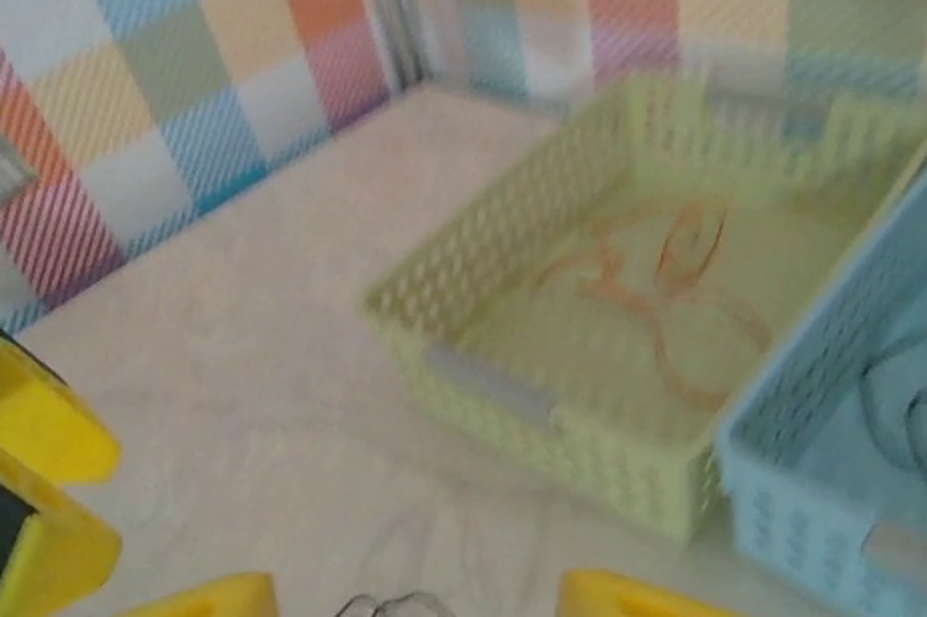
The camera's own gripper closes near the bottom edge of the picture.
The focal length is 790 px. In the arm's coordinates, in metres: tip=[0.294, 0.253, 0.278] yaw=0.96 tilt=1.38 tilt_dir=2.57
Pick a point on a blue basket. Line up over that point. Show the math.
Blue basket: at (838, 518)
Going straight down, the gripper lands: below the picture
Error right in the picture ≈ 0.117 m
Error up in the picture ≈ 0.124 m
Picture right, in the arm's axes = (cos(yaw), sin(yaw)) = (cos(0.96), sin(0.96)) = (0.574, 0.819)
Picture up, in the arm's axes = (-sin(yaw), cos(yaw)) = (-0.819, 0.574)
Move = error right × picture right + error up × picture up = 0.117 × (0.574, 0.819) + 0.124 × (-0.819, 0.574) = (-0.034, 0.167) m
New position = tip + move = (0.294, 0.253) + (-0.034, 0.167) = (0.260, 0.420) m
Distance to move = √((-0.034)² + 0.167²) = 0.170 m
Already lined up (within 0.02 m)? 0.170 ≥ 0.02, so no
